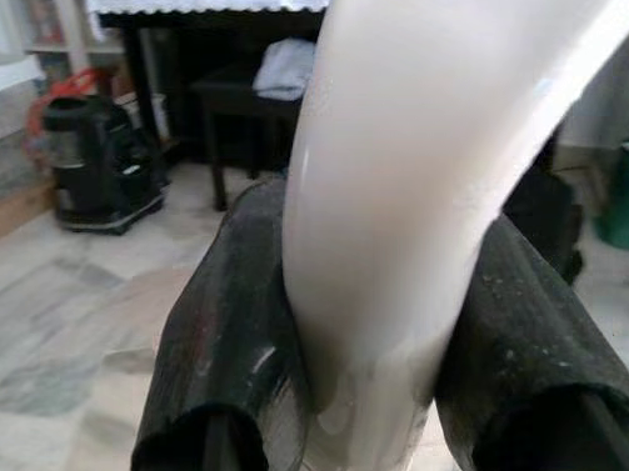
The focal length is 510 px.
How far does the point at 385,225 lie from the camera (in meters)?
0.08

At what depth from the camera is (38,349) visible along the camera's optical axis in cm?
113.0

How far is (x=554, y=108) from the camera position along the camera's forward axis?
0.08 meters

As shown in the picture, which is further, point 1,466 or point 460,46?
point 1,466

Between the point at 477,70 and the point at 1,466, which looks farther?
the point at 1,466

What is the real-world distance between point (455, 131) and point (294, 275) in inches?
1.51

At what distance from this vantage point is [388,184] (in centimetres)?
8.6

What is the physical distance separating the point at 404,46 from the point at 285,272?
0.04 meters

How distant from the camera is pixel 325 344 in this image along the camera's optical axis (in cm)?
6.5

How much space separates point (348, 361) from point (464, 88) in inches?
1.84

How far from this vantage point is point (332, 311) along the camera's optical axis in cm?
6.4

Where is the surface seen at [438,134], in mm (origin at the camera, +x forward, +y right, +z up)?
(84, 21, 17)

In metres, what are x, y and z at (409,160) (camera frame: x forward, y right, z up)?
(0.086, 0.016, 0.013)

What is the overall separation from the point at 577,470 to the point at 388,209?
0.05 meters

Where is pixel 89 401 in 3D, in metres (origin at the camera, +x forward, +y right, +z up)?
(1.012, -0.450, -0.332)

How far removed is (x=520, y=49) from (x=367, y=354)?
0.05 metres

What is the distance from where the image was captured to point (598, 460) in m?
0.08

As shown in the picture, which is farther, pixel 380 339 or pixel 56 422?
pixel 56 422

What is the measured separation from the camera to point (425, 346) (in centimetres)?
6.6

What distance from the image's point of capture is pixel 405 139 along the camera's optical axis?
8.6 centimetres
